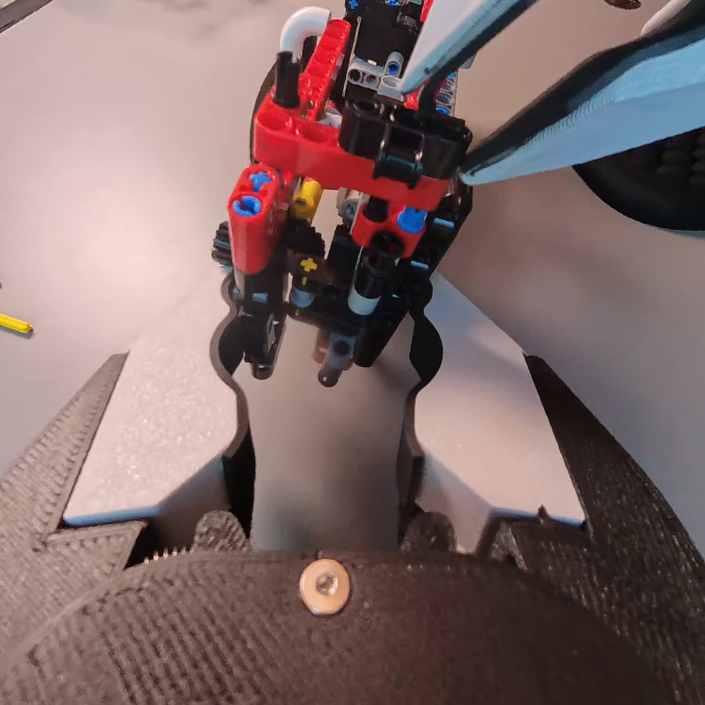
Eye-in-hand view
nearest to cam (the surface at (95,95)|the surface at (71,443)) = The surface at (71,443)
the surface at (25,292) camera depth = 19.0 cm
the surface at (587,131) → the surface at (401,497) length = 12.4 cm
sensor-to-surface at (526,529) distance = 6.6 cm
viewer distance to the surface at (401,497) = 15.2 cm
